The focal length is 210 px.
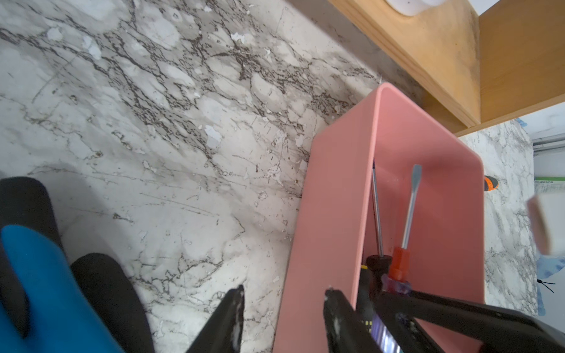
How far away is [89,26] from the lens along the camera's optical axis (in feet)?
0.462

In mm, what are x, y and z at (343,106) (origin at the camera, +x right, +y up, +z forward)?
(71, 75, 245)

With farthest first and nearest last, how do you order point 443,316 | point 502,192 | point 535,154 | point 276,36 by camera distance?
point 535,154 > point 502,192 > point 276,36 > point 443,316

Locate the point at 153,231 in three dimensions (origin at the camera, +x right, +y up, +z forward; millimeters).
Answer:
(-88, -35, 146)

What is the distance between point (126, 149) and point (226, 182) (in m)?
0.070

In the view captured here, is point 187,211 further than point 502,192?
No

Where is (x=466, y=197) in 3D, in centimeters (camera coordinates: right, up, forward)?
(16.7, -1.8, 19.2)

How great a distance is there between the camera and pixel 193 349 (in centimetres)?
6.3

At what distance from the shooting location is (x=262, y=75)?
0.653ft

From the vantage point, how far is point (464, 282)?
0.569ft

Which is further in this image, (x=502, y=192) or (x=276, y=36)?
(x=502, y=192)

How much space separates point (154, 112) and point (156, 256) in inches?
3.73

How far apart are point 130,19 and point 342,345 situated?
0.219m

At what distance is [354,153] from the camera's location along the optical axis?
144 mm

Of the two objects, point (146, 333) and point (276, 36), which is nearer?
point (146, 333)

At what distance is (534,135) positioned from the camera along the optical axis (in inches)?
22.53

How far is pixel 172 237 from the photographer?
0.494 ft

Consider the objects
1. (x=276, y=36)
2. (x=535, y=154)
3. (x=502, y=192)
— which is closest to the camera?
(x=276, y=36)

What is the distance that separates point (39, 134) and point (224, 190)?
4.38 inches

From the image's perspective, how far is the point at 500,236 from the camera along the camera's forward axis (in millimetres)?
414

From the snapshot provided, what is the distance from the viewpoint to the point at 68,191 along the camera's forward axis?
0.418 ft

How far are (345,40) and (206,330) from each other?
294 mm

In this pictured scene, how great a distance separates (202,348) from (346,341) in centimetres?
4.3
